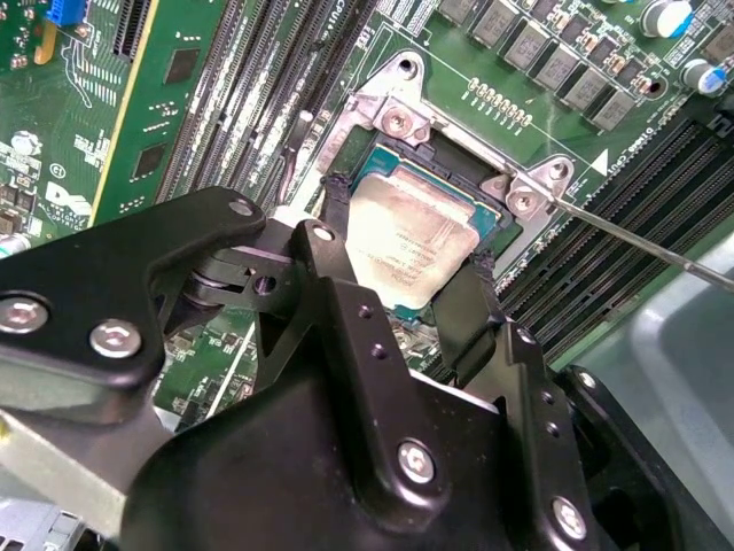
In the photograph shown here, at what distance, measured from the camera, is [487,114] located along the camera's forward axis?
0.13m

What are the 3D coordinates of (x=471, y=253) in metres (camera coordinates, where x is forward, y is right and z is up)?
(0.151, 0.035, 0.007)

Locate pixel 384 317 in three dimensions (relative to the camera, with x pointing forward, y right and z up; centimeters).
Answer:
(8.7, 0.4, -0.8)

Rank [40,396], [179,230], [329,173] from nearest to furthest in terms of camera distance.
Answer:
[40,396]
[179,230]
[329,173]

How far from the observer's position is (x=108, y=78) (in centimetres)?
13.4

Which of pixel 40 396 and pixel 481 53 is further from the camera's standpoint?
pixel 481 53

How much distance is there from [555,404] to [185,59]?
118 millimetres

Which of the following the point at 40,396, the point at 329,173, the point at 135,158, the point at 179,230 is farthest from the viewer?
the point at 329,173

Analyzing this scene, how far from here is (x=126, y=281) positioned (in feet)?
0.23

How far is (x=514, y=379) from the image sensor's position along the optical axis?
0.320ft

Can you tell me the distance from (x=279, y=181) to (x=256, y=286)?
0.05 m

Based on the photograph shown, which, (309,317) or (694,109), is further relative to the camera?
(694,109)

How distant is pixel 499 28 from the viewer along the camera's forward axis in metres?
0.11

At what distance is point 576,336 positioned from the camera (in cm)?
17.5

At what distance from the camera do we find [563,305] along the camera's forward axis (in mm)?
167

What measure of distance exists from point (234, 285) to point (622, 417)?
0.09 metres

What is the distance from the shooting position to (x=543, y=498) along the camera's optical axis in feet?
0.22

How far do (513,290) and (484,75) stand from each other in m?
0.08

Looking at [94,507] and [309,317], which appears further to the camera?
[309,317]

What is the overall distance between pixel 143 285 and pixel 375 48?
9.0 cm

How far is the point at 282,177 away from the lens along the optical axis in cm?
14.6

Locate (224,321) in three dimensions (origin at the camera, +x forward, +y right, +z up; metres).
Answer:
(0.185, -0.057, -0.020)

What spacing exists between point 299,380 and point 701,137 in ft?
0.44
